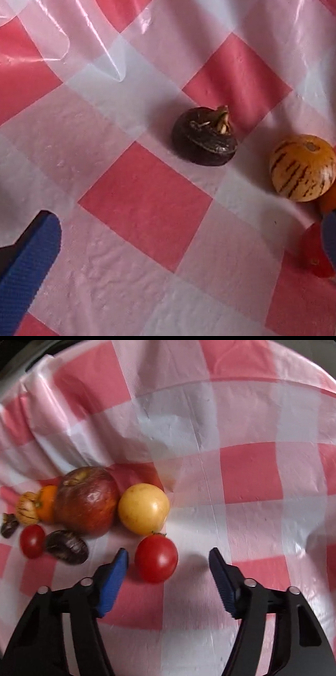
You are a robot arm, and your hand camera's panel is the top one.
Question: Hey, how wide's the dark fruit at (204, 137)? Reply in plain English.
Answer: The breadth of the dark fruit at (204, 137) is about 38 millimeters.

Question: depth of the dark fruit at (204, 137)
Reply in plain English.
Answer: The range from the camera to the dark fruit at (204, 137) is 184 millimeters.

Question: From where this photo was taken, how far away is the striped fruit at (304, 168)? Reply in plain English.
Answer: The striped fruit at (304, 168) appears at a camera distance of 186 millimeters.

